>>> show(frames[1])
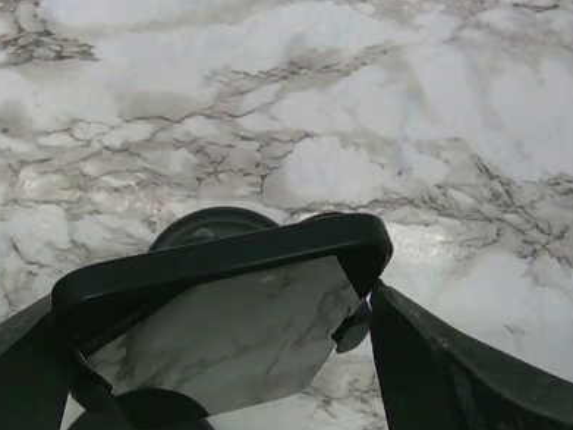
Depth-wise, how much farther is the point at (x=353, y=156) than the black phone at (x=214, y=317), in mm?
255 mm.
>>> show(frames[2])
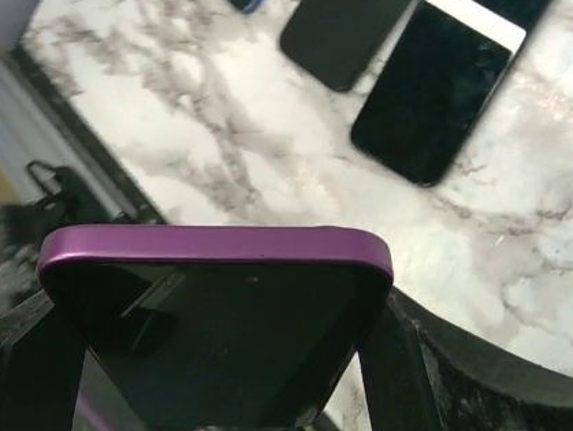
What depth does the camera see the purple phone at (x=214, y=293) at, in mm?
About 107 mm from the camera.
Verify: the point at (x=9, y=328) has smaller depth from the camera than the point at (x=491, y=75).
Yes
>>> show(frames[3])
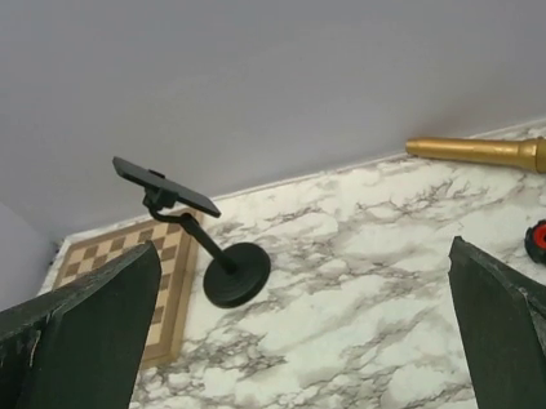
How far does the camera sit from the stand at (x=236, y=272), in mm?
About 790 mm from the camera.
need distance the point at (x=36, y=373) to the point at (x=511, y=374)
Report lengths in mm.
88 mm or so.
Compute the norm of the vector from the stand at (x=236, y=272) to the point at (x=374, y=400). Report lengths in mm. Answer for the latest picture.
approx 297 mm
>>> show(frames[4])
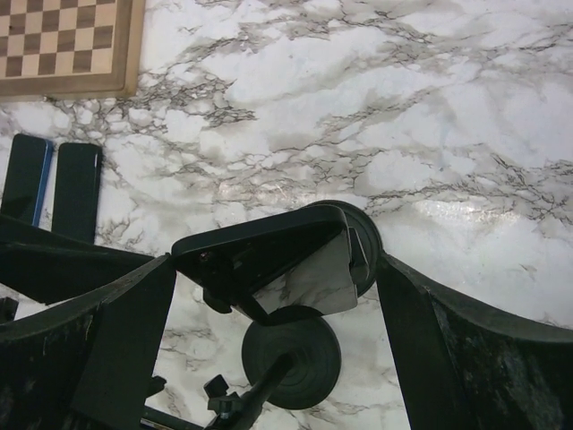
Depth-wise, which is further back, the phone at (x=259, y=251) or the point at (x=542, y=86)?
The point at (x=542, y=86) is farther.
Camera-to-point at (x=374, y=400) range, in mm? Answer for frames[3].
About 581 mm.
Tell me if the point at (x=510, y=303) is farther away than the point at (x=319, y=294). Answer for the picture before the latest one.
No
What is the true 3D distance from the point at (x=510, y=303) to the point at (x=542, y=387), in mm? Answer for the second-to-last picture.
Looks like 18 mm.
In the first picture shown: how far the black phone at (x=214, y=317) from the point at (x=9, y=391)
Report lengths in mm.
~44 mm
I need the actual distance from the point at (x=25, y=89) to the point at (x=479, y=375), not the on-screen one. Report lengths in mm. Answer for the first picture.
Close to 366 mm.
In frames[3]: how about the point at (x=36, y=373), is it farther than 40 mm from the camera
Yes
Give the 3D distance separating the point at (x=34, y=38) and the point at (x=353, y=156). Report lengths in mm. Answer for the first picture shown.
About 228 mm.
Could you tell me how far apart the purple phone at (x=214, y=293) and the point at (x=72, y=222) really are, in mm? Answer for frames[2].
The distance is about 428 mm.
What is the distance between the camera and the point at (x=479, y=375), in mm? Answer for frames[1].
Around 88 mm.
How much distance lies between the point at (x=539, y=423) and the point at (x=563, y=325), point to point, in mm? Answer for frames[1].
Somewhere around 351 mm.
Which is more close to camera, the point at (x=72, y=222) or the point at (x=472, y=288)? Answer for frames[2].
The point at (x=472, y=288), by the look of it.
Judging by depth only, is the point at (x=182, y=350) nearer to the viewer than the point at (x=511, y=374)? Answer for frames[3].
No
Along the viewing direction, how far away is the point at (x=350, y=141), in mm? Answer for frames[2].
Maybe 375 mm.
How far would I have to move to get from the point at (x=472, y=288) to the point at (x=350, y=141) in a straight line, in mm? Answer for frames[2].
Roughly 124 mm in a straight line.
